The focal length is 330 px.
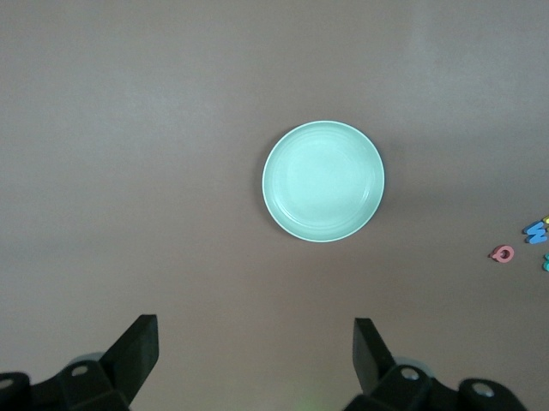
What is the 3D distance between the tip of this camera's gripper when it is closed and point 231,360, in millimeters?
535

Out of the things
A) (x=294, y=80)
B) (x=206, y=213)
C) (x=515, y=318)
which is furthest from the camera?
(x=515, y=318)

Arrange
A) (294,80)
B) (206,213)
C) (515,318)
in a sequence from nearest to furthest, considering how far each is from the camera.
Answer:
1. (294,80)
2. (206,213)
3. (515,318)

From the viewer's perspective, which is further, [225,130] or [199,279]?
[199,279]

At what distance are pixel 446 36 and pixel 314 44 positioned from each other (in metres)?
0.208

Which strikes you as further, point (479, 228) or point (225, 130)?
point (479, 228)

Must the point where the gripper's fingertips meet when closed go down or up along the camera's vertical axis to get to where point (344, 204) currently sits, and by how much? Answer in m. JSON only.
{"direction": "up", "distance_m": 0.071}

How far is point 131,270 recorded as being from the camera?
591mm

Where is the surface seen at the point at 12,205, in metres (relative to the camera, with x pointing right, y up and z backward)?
(-0.448, 0.006, -0.558)

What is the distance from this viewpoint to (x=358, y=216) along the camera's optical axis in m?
0.566

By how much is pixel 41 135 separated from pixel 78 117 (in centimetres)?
6.9

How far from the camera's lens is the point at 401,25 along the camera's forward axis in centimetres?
51.1

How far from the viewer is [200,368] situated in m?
0.643

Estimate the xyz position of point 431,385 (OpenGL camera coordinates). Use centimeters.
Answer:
(4.7, -5.4, -10.0)

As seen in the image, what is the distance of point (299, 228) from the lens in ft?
1.871

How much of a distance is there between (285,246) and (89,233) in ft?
1.118

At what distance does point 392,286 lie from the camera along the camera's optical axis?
0.614 meters

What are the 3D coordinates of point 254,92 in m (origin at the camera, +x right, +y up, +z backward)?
(-0.036, 0.187, -0.528)

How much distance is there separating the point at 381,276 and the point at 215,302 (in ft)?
1.010

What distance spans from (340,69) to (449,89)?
0.180 m

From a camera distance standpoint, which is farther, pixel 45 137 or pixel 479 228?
pixel 479 228

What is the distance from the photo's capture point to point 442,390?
4.10 inches

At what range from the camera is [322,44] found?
1.688 ft

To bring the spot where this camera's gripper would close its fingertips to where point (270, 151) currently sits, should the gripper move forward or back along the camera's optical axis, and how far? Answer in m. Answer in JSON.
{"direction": "forward", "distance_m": 0.387}

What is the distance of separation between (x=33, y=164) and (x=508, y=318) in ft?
2.950

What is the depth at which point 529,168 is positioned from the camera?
57.0 centimetres

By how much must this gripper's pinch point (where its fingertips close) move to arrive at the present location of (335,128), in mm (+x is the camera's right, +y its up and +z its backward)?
(104, 192, -365)
